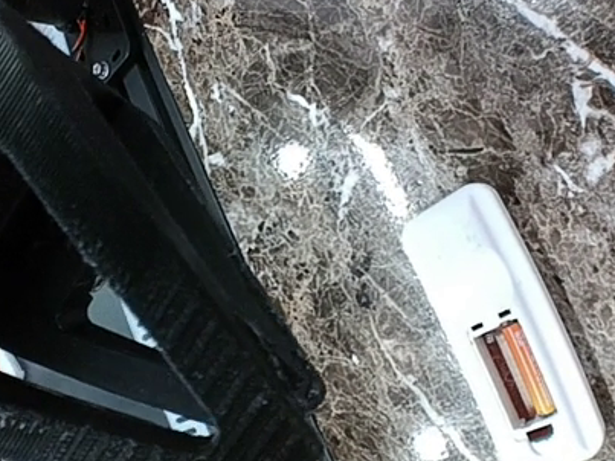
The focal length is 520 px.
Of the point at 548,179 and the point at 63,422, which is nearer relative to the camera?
the point at 63,422

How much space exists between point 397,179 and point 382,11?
0.280ft

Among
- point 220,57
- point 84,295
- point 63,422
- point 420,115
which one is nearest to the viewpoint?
point 63,422

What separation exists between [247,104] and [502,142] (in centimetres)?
14.9

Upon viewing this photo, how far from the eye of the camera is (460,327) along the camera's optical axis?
0.716 ft

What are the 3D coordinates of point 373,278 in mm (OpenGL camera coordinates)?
(33, -24, -262)

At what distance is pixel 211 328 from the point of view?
0.064 meters

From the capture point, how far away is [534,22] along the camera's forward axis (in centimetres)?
20.6

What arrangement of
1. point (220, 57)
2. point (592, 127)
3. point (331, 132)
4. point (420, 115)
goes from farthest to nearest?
point (220, 57), point (331, 132), point (420, 115), point (592, 127)

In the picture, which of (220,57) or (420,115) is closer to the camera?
(420,115)

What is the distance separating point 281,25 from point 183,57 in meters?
0.081

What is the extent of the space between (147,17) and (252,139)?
0.139 meters

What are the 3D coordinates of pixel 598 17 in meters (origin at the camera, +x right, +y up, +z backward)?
(0.128, 0.090, -0.190)

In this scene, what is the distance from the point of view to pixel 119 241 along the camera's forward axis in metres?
0.060

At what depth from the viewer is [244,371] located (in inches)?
2.56

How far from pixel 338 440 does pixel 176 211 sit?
21.9 cm

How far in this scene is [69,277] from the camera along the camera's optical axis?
0.108 metres

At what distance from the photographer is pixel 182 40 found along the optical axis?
0.327m

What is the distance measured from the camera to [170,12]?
0.331 m

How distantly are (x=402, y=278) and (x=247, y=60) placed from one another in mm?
154

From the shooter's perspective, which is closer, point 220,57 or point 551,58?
point 551,58

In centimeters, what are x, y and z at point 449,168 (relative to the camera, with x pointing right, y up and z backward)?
(6.6, 2.8, -23.6)

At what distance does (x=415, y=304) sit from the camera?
9.84 inches
